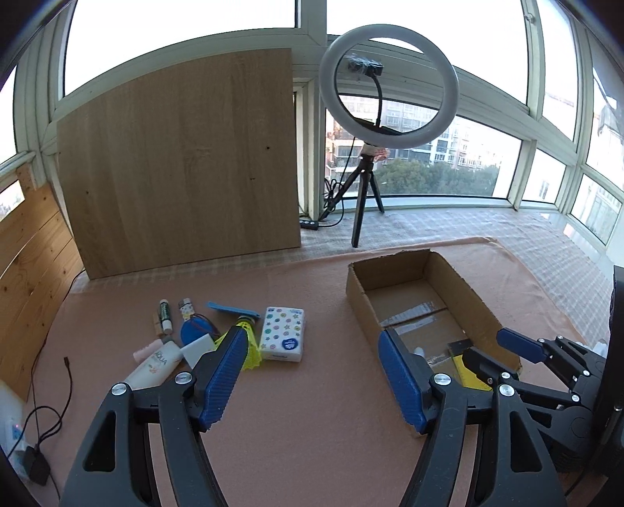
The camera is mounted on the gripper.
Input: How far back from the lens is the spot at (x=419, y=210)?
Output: Roughly 651 millimetres.
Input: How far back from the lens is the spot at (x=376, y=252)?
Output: Roughly 484 millimetres.
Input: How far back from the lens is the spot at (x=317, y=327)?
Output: Roughly 344 millimetres.
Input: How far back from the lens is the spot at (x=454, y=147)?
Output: Roughly 608 millimetres.
